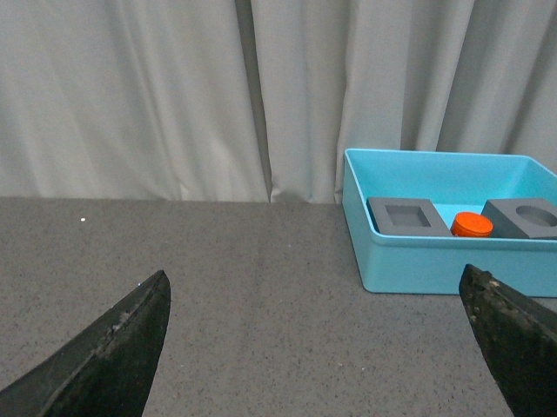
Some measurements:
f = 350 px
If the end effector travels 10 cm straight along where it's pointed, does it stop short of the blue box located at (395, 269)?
yes
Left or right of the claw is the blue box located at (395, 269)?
right
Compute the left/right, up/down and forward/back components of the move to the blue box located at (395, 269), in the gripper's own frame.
right: 13.3 cm, down: 20.3 cm, forward: 25.2 cm
